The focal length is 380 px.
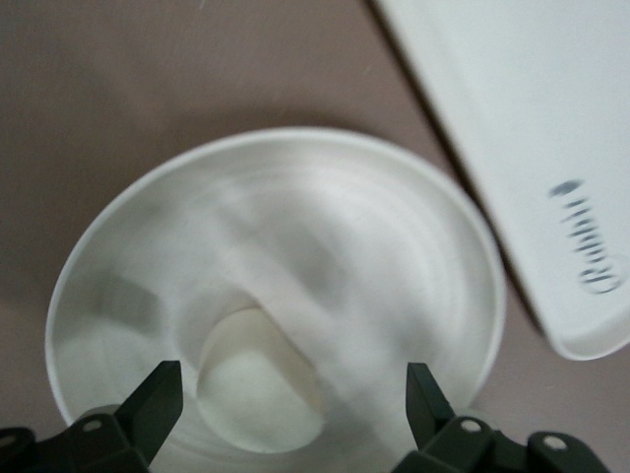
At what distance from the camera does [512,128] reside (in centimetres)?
17.3

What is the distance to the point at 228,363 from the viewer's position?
0.498 feet

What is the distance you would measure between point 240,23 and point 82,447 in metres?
0.142

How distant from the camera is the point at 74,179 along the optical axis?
0.147m

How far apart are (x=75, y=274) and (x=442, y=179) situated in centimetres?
15.3

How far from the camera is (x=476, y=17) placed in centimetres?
15.0

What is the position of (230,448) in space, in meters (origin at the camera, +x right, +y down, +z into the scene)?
(-0.048, 0.114, 0.207)

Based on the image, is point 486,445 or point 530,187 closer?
point 486,445

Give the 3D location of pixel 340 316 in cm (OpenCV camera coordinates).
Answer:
(1.1, 3.9, 19.4)

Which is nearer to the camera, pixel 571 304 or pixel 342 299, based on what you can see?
pixel 342 299

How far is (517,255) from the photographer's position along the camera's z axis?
204 millimetres

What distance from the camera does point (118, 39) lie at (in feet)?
0.437

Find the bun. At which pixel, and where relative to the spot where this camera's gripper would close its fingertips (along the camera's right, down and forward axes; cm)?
(258, 395), offset (-1.4, 0.2, -0.8)

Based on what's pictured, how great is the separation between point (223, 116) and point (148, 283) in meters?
0.079

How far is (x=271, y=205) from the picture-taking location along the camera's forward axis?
0.542 feet

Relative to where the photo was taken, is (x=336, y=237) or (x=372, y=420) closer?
(x=336, y=237)

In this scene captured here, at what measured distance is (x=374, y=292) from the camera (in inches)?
7.56

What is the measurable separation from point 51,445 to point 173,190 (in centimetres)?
9.1
